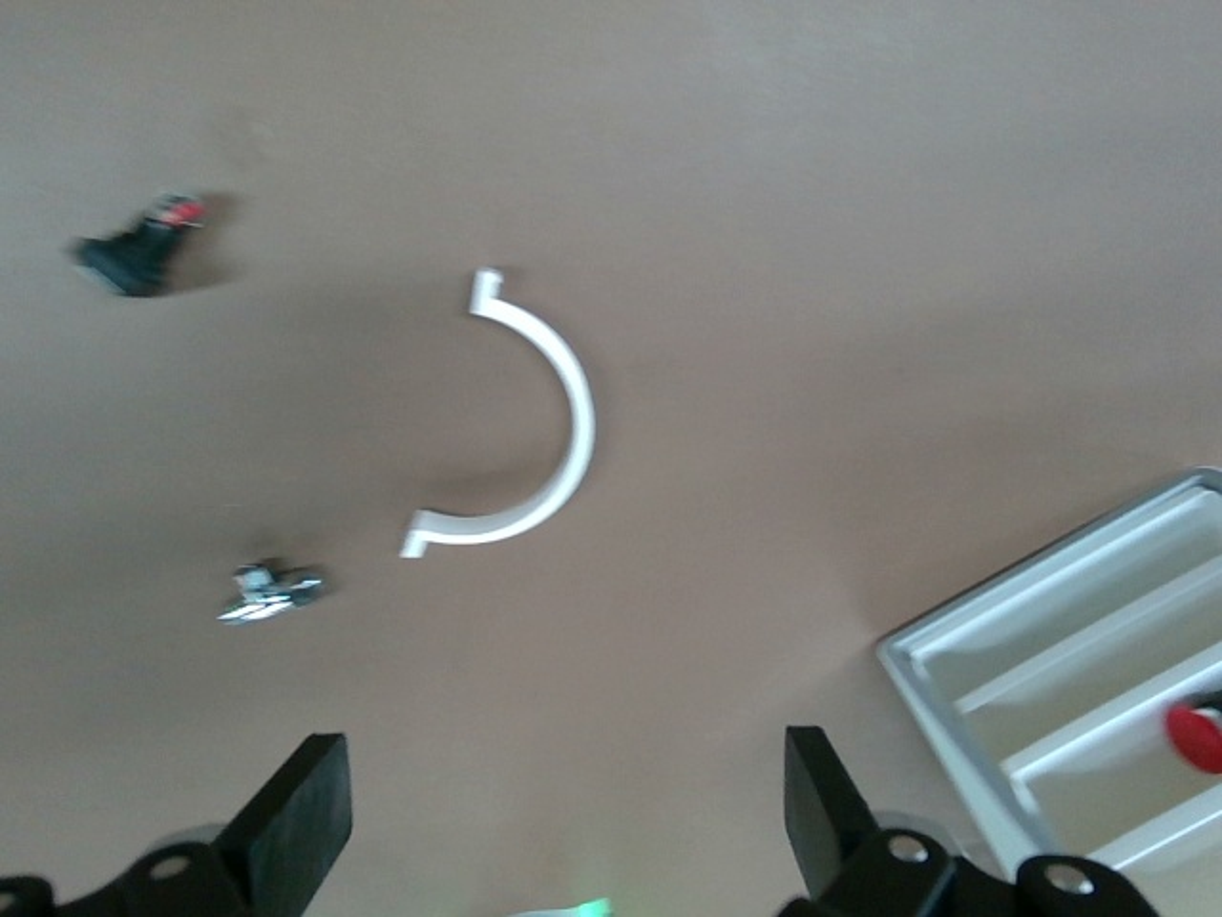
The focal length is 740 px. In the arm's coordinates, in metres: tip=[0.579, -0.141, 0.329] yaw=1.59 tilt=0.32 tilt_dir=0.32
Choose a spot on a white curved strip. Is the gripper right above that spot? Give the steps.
White curved strip: at (430, 526)
Where the gripper would land: (547, 367)
Offset right in the image: about -0.082 m
Offset up in the image: about -0.099 m
Image right, in the arm's axes = (cos(yaw), sin(yaw)) = (cos(1.59), sin(1.59)) = (-0.019, 1.000)
Image up, in the arm's axes = (-sin(yaw), cos(yaw)) = (-1.000, -0.019)
Move = offset right * image right + offset up * image up = -0.082 * (-0.019, 1.000) + (-0.099) * (-1.000, -0.019) = (0.101, -0.080) m
Goal = tip + move = (0.579, -0.141) + (0.101, -0.080) = (0.680, -0.221) m
Length of the move = sqrt(0.101^2 + (-0.080)^2) = 0.129 m
Lined up (within 0.02 m)? 0.129 >= 0.02, so no
